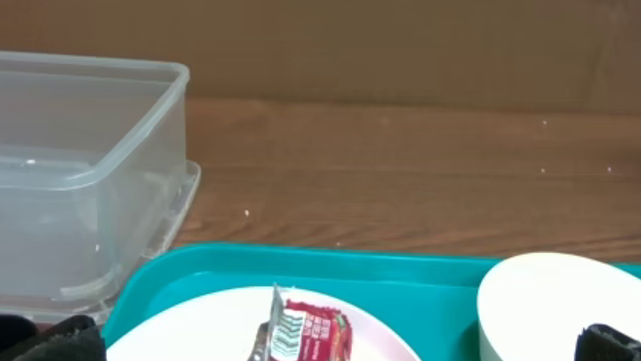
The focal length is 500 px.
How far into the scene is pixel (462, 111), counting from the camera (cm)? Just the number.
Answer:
61
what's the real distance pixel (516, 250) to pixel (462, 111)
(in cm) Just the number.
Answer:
27
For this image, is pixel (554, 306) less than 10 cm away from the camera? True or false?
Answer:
False.
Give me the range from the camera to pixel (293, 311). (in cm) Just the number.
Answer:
26
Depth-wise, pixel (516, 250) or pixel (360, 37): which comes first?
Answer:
pixel (516, 250)
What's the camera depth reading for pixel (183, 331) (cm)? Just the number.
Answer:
29
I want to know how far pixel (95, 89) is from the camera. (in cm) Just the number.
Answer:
41
